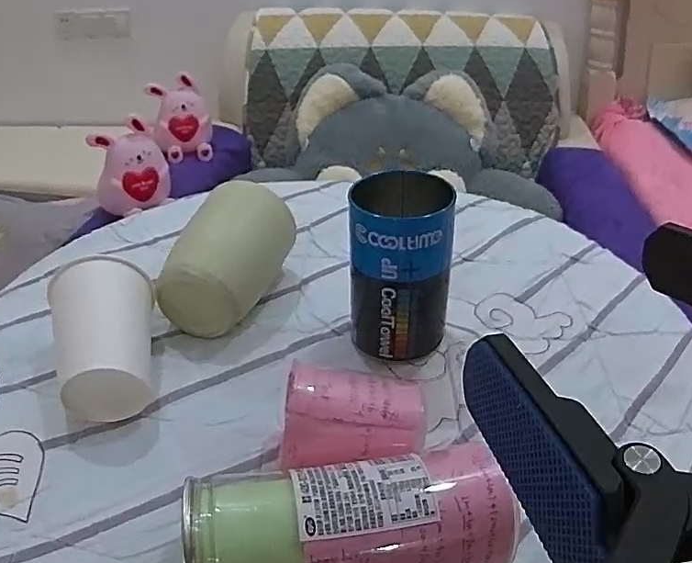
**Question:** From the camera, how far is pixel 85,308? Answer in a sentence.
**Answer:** The range from the camera to pixel 85,308 is 312 millimeters.

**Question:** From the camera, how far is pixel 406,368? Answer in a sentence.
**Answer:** The range from the camera to pixel 406,368 is 368 millimeters.

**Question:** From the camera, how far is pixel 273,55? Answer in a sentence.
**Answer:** The range from the camera to pixel 273,55 is 1111 millimeters.

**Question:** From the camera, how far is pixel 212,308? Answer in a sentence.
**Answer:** The range from the camera to pixel 212,308 is 365 millimeters.

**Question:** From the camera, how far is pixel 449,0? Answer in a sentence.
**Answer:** The range from the camera to pixel 449,0 is 1157 millimeters.

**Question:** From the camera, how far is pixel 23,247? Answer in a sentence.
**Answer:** The range from the camera to pixel 23,247 is 983 millimeters.

